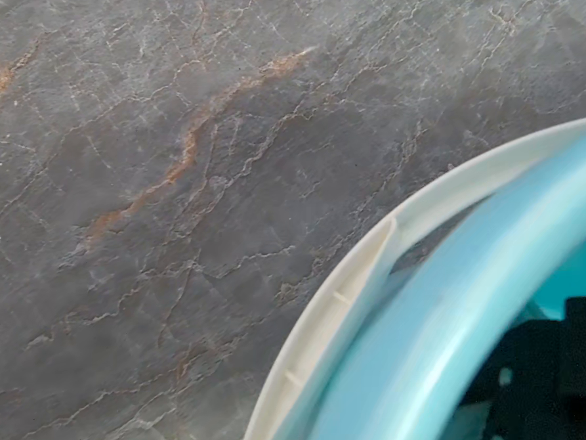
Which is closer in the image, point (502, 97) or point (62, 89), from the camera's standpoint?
point (62, 89)

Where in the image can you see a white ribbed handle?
(322, 337)

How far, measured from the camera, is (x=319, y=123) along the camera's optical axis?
27.4cm

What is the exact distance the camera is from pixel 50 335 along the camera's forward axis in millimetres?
236

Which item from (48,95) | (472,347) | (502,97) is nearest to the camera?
(472,347)

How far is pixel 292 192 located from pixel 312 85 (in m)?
0.066

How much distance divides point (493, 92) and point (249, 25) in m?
0.163

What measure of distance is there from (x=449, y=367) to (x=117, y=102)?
254 millimetres

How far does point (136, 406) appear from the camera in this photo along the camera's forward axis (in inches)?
9.15

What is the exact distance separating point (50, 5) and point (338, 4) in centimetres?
17.7

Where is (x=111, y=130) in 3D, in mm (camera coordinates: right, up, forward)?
(-105, 48, 261)

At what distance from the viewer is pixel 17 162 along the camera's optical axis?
25.3cm

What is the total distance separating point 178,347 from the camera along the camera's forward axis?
0.789 feet

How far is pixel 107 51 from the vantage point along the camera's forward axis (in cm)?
27.1

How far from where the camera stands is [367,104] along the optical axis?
11.02 inches

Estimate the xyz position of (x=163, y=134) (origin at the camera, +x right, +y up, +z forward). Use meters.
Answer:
(-0.076, 0.047, 0.264)

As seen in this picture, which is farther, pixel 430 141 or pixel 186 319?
pixel 430 141

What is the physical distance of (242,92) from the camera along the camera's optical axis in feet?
0.898
